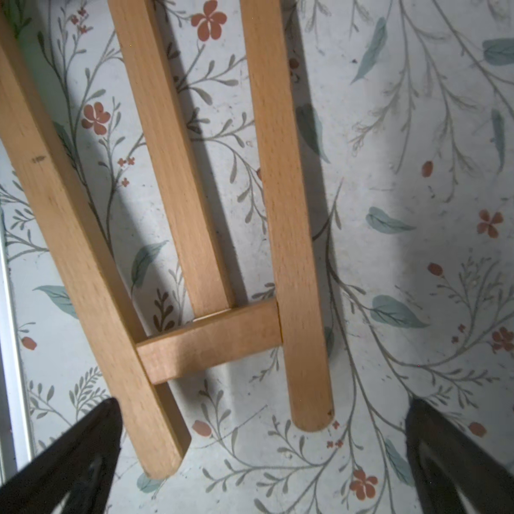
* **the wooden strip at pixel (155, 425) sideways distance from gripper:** 1.9 inches to the left
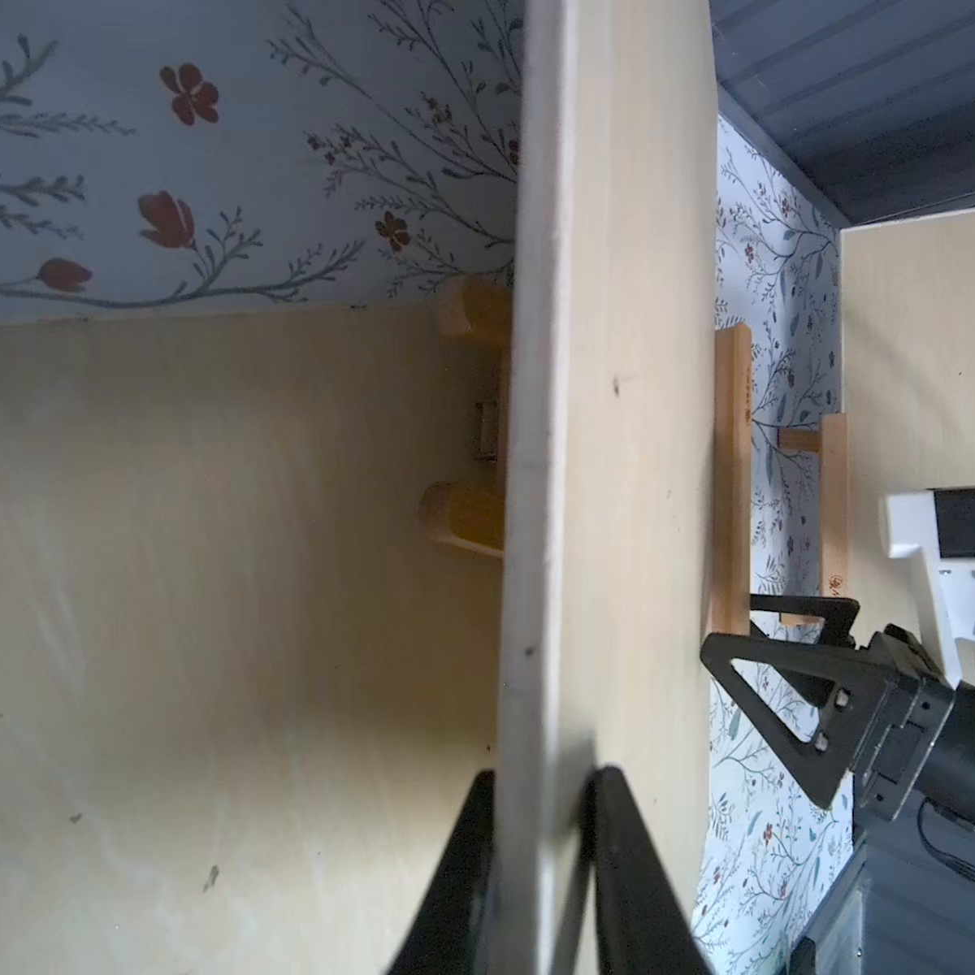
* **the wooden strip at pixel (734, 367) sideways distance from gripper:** 4.6 inches to the right
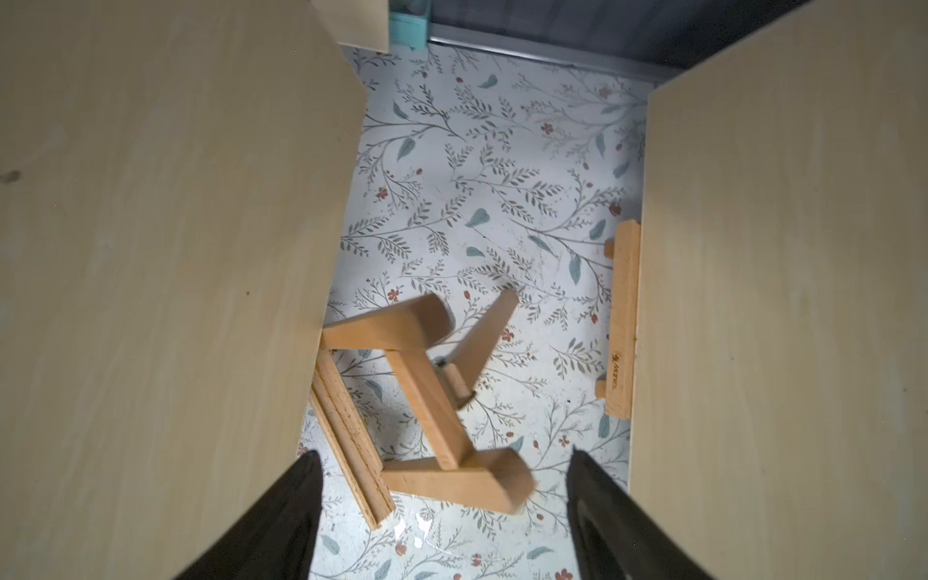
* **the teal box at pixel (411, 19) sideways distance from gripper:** 1.9 inches to the left
